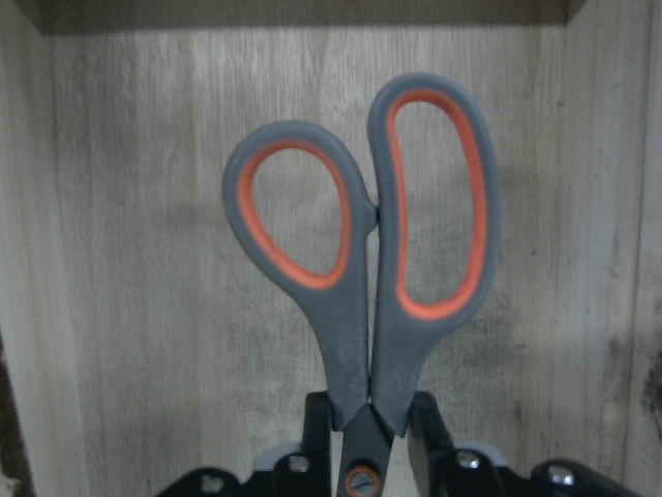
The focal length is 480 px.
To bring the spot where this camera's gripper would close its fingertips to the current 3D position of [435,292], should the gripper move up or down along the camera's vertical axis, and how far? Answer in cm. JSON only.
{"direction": "up", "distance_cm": 4.0}

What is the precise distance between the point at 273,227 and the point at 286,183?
0.02 m

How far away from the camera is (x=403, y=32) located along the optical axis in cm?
18.4

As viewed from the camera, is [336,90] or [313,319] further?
[336,90]

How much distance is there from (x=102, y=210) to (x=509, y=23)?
17.8cm

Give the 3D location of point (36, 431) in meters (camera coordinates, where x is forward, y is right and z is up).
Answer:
(0.197, -0.122, -0.074)

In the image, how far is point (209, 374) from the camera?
0.21m

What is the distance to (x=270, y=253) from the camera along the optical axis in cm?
14.4

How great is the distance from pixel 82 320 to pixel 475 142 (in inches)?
6.80

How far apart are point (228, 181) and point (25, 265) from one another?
0.11 m

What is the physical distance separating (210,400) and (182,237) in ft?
0.23

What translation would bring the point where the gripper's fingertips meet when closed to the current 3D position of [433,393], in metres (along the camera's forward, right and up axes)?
(0.051, 0.032, -0.005)

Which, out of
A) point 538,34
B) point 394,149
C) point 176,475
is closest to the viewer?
point 394,149

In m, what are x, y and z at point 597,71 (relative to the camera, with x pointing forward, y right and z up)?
(0.186, 0.103, 0.069)

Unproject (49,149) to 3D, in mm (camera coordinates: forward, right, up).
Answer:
(193, -114, 41)

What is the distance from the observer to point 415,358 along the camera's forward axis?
0.14 m

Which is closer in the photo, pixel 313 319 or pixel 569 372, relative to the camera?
pixel 313 319

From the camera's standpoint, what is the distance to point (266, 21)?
0.19 m

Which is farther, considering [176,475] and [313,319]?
[176,475]

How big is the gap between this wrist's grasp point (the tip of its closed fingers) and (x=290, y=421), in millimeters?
61

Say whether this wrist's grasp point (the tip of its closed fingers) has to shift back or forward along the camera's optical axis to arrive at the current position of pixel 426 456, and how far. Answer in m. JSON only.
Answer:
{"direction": "back", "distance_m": 0.037}

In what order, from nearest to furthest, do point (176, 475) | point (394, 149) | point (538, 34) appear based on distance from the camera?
point (394, 149), point (538, 34), point (176, 475)

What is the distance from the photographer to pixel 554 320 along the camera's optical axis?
207 mm

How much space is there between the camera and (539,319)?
0.21m

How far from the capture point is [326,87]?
188mm

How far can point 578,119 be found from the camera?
19.0 centimetres

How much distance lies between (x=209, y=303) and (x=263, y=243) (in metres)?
0.07
